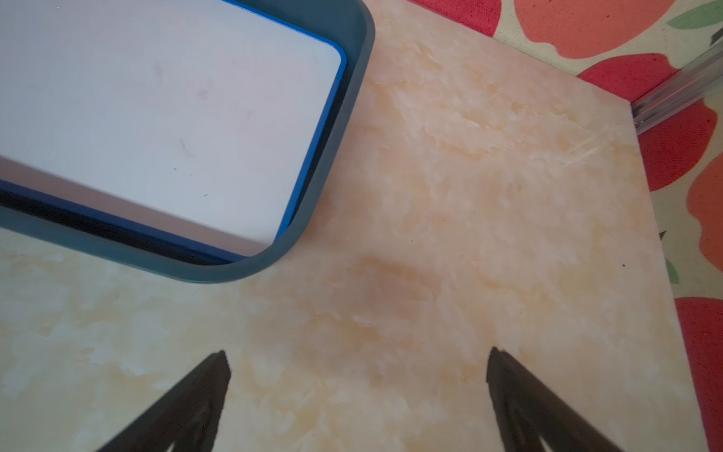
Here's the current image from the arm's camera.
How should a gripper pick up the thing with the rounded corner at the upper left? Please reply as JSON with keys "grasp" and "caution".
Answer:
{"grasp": "close the fingers on the raised outer rim", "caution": "keep it level and lift slowly in case anything inside is loose"}
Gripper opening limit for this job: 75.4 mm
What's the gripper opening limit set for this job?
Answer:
75.4 mm
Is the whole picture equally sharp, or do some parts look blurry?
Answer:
The dark gripper tips at the bottom edge look blurry, while the tabletop is clearer.
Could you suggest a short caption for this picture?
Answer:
Gripper above a marbled tabletop with a grey-rimmed tray
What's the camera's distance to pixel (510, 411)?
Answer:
8.4 centimetres
